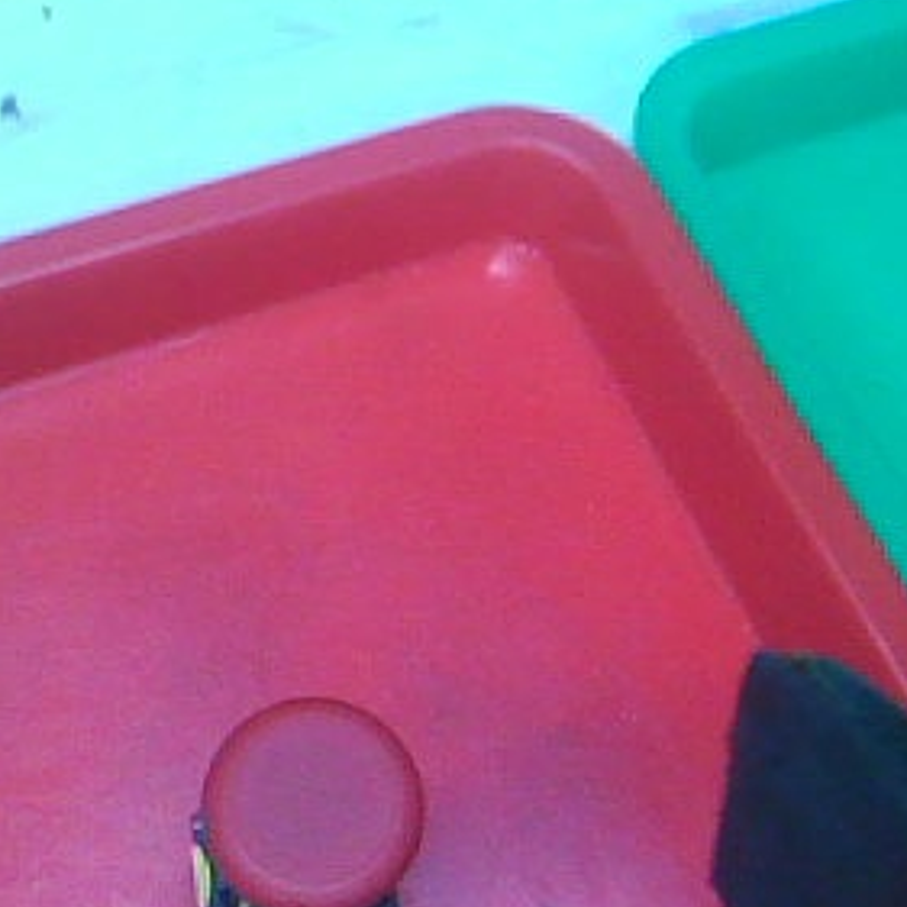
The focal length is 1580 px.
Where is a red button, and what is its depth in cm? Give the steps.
Location: (311, 798)
Edge pixels: (204, 811), (421, 811)
Apparent size = 421 - 204 = 217 px
Actual size ~ 3.7 cm
Distance from the camera = focal length * actual size / apparent size = 1580 * 3.7 / 217 = 26.9 cm
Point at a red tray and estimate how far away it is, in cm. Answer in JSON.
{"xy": [405, 427], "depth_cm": 39.4}
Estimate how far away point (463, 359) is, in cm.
40.5
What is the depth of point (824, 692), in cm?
10.1
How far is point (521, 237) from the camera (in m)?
0.419
